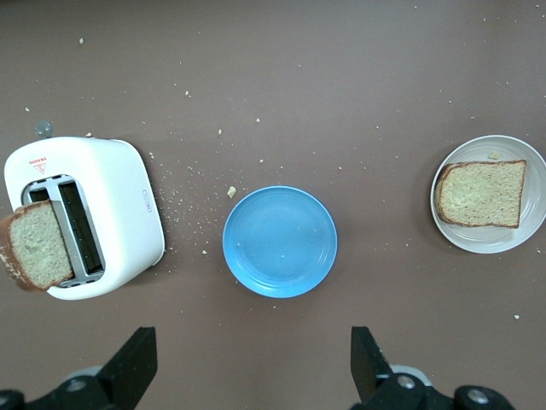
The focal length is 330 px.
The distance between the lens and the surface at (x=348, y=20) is 54 centimeters.
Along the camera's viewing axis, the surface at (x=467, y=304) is 60 centimeters out.
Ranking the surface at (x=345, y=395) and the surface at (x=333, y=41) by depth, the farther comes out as the surface at (x=345, y=395).
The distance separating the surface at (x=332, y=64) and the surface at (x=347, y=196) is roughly 22 centimeters.
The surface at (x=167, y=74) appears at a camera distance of 56 centimeters.
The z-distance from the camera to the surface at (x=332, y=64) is 55 centimeters.
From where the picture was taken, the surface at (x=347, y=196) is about 58 centimeters away.
